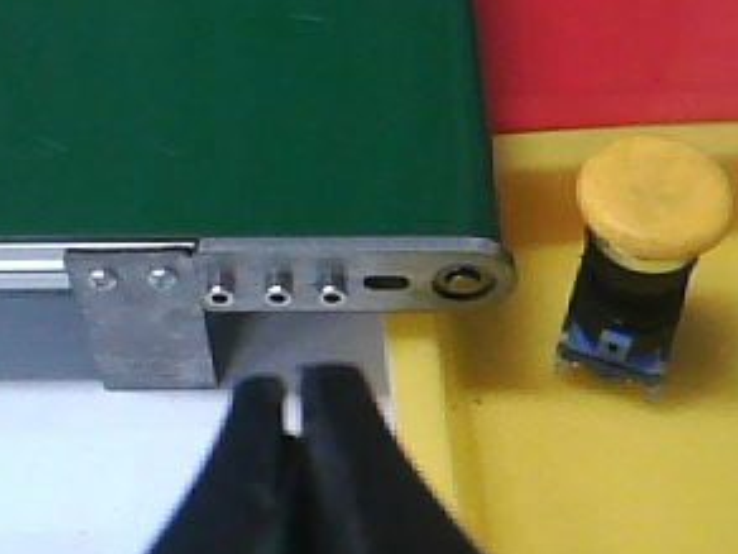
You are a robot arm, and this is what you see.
breadth of the yellow-capped button seen at 653,196	3.7 centimeters
depth to the yellow-capped button seen at 653,196	30.8 centimeters
